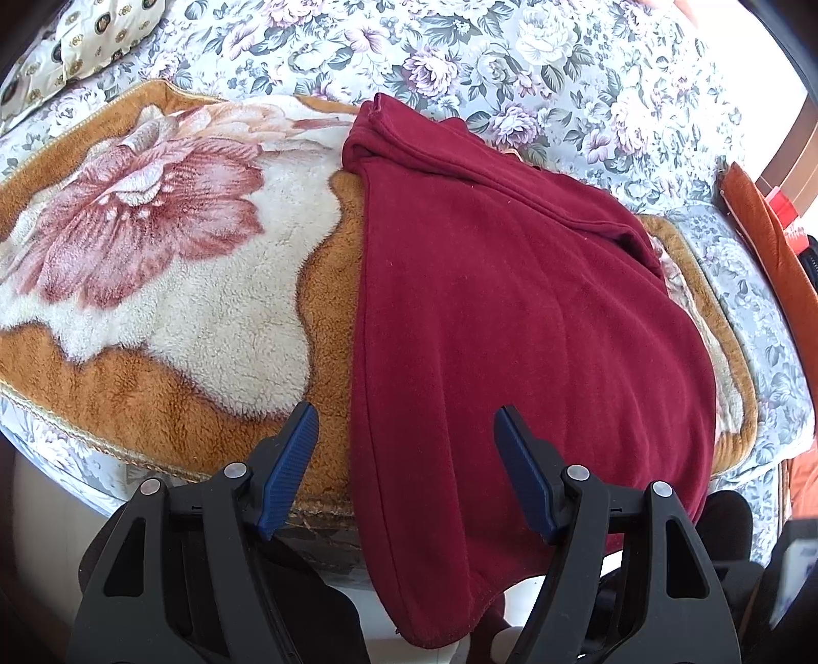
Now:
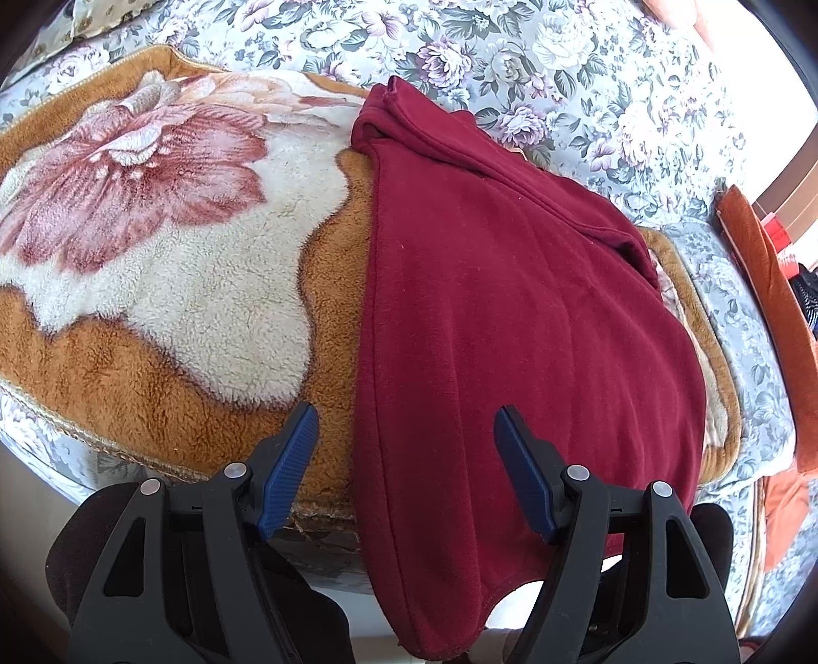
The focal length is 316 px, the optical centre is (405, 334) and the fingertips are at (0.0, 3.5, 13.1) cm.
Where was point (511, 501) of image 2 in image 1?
[507, 499]
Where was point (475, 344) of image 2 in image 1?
[465, 349]
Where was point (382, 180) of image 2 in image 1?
[372, 200]
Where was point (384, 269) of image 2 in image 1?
[373, 287]
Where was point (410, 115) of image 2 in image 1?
[396, 131]
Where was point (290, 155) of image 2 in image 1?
[285, 183]
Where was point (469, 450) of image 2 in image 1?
[460, 450]
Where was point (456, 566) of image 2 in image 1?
[446, 560]
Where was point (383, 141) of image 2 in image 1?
[372, 159]
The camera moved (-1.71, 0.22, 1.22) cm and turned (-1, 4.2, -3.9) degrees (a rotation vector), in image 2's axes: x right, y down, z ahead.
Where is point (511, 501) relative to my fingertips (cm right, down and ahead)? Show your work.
Match in image 1: (507, 499)
Lens distortion: too large to triangulate
Estimated depth ≈ 13.6 cm
Right of the camera ≈ 5.3 cm
Down from the camera ≈ 8.4 cm
Offset = (right, down, depth) - fingertips = (5.3, 8.4, 13.6) - (0.0, 3.5, 13.1) = (5.3, 4.9, 0.5) cm
Between the fingers? no
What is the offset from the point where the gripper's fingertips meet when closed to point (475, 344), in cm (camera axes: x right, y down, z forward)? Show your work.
Match in image 1: (465, 349)
Lens distortion: small
With the camera's turn undone = (465, 349) rotated by (1, -4.2, 3.9) degrees = (440, 347)
Parallax in x = 440 - 475 = -35 px
Pixels from centre = 440 - 405 = 35 px
Depth = (focal length * move right - pixels from centre * move ahead) / parallax = (316 * (-1.71) - 35 * 1.22) / (-35) = (-540.36 - 42.7) / (-35) = -583.06 / (-35) = 16.7 cm
Right of the camera = (x - centre x) * depth / focal length = (475 - 405) * 16.7 / 316 = 3.7 cm
Down from the camera = (y - centre y) * depth / focal length = (344 - 334) * 16.7 / 316 = 0.5 cm
Offset = (right, down, depth) - fingertips = (3.7, 0.5, 16.7) - (0.0, 3.5, 13.1) = (3.7, -3.0, 3.6) cm
Between the fingers? no
